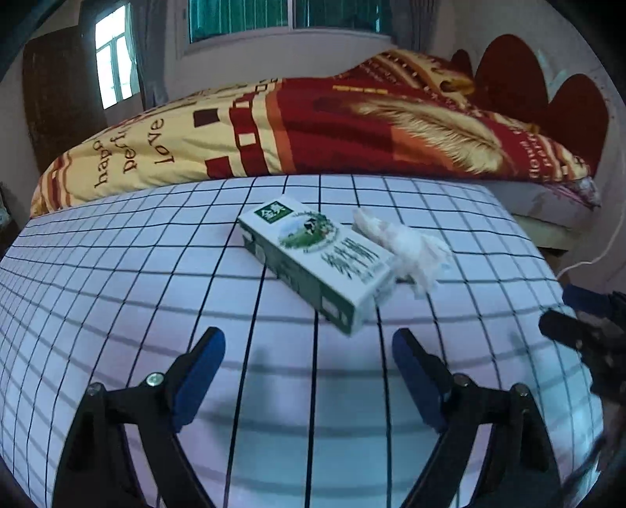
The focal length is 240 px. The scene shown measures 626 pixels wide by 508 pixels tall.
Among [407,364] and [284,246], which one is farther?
[284,246]

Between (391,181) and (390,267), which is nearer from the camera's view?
(390,267)

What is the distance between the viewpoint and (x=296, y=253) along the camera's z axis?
16.2 cm

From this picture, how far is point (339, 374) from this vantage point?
0.14 meters

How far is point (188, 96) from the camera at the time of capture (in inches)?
42.95

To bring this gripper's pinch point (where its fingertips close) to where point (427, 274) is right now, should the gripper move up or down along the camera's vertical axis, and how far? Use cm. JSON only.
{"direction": "up", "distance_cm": 2.9}

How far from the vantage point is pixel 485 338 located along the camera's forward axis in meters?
0.14

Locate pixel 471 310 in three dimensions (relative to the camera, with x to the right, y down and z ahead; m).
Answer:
(0.138, 0.037, 0.162)

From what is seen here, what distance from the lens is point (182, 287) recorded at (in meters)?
0.19

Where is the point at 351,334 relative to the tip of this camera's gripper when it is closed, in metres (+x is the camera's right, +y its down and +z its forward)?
(0.032, 0.012, 0.027)

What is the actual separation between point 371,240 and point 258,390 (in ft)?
0.43

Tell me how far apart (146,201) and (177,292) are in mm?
223

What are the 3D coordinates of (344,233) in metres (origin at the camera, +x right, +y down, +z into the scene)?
(0.028, -0.025, 0.173)

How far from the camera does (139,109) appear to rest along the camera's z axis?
1501 mm

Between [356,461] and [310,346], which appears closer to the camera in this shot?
[356,461]

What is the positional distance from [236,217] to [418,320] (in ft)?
0.70

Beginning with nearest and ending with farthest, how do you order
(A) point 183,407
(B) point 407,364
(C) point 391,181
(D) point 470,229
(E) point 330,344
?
(A) point 183,407 < (B) point 407,364 < (E) point 330,344 < (D) point 470,229 < (C) point 391,181

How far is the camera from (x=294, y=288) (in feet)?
0.60

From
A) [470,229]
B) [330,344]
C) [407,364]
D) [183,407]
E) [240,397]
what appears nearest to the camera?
[183,407]

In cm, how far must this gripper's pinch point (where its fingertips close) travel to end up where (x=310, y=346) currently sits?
3.0

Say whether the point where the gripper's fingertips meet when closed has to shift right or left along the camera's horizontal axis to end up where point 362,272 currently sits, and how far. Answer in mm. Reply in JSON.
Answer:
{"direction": "right", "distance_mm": 35}

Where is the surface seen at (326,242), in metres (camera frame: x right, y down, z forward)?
(0.015, -0.017, 0.168)

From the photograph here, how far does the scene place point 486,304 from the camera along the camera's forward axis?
0.537 feet

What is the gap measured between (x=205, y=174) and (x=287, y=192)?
0.532ft

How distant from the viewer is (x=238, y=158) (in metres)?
0.34

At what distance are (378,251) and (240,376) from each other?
12.5 cm

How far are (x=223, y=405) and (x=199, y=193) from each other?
28.3 cm
